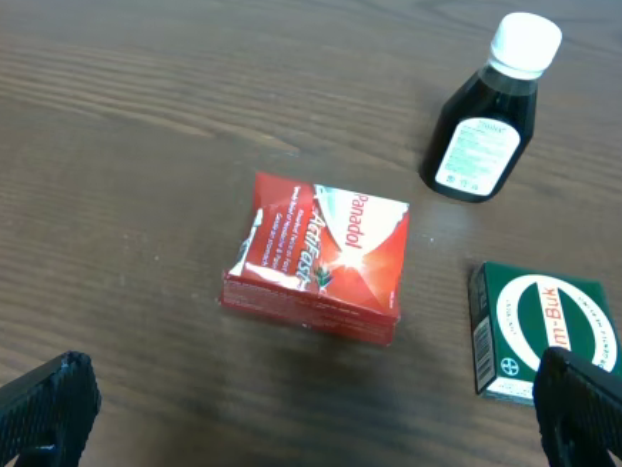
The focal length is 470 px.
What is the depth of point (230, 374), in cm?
21.4
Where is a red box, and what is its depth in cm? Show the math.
Position in the image: (323, 256)
Endpoints: (246, 238), (400, 275)
Span in the image = √((400 - 246)² + (275 - 238)²) = 158 px
True span ≈ 7.6 cm
Depth = focal length · true span / span in the image = 470 · 7.6 / 158 = 22.6 cm
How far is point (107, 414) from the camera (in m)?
0.20
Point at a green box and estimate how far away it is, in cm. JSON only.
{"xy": [547, 332], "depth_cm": 21.4}
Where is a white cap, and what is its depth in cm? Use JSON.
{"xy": [525, 46], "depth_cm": 22.6}
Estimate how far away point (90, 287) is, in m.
0.24
